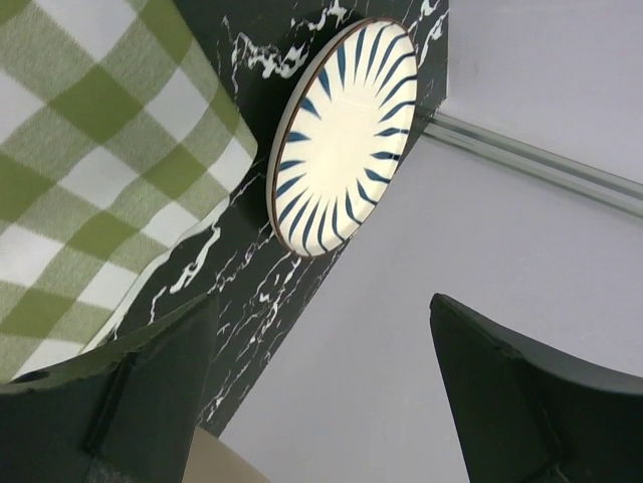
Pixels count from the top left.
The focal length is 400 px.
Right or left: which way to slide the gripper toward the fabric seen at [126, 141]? left
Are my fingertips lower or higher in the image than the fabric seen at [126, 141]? lower
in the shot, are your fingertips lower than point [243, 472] no
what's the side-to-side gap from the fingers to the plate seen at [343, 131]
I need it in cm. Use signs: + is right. +1.7
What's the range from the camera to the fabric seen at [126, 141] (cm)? 16.9
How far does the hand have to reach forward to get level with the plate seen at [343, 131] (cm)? 20.1
